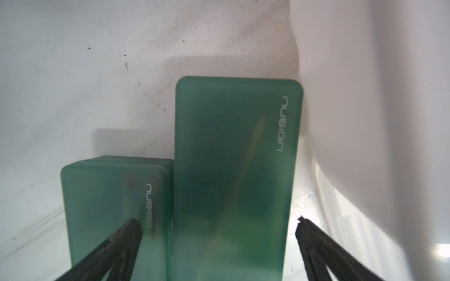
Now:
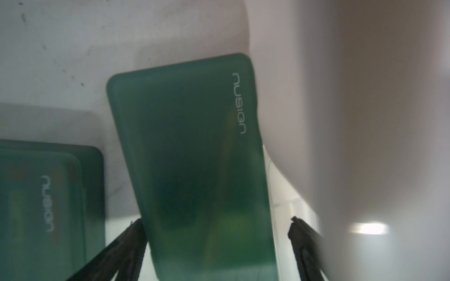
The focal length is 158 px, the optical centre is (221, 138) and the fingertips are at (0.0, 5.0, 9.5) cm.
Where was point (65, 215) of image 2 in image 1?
[161, 215]
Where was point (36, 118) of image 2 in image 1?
[132, 138]
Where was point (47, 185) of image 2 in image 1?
[149, 191]
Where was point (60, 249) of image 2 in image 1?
[156, 244]
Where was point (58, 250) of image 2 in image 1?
[155, 244]
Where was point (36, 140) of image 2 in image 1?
[133, 155]
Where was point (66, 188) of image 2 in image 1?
[162, 193]
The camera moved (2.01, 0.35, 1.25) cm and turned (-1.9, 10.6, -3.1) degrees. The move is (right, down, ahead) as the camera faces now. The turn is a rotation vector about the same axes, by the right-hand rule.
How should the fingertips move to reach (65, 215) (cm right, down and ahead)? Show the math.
In image 1: (161, 215)
Lens distortion: small
With the camera's turn undone = (161, 215) rotated by (1.9, -10.6, 3.1) degrees = (121, 211)
Disparity in x = 121 - 65 = 56 px
Pixels from centre = 121 - 221 = -100 px
Depth = (focal length * move right - pixels from centre * move ahead) / disparity = (158 * 2.01 - (-100) * 1.25) / 56 = (317.58 - (-125)) / 56 = 442.58 / 56 = 7.9 cm
Right of the camera ≈ -7.9 cm
Down from the camera ≈ 3.6 cm
Offset = (right, down, depth) - fingertips = (-7.9, 3.6, 7.9) - (0.0, 5.0, 9.5) = (-7.9, -1.4, -1.6) cm
Between the fingers? no
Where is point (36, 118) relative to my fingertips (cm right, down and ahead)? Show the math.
In image 1: (132, 138)
Lens distortion: small
With the camera's turn undone = (132, 138) rotated by (1.9, -10.6, 3.1) degrees = (89, 126)
Disparity in x = 89 - 36 = 53 px
Pixels from centre = 89 - 221 = -132 px
Depth = (focal length * move right - pixels from centre * move ahead) / disparity = (158 * 2.01 - (-132) * 1.25) / 53 = (317.58 - (-165)) / 53 = 482.58 / 53 = 9.1 cm
Right of the camera = (x - centre x) * depth / focal length = (36 - 221) * 9.1 / 158 = -10.7 cm
Down from the camera = (y - centre y) * depth / focal length = (118 - 138) * 9.1 / 158 = -1.2 cm
Offset = (right, down, depth) - fingertips = (-10.7, -1.2, 9.1) - (0.0, 5.0, 9.5) = (-10.7, -6.2, -0.4) cm
Between the fingers? no
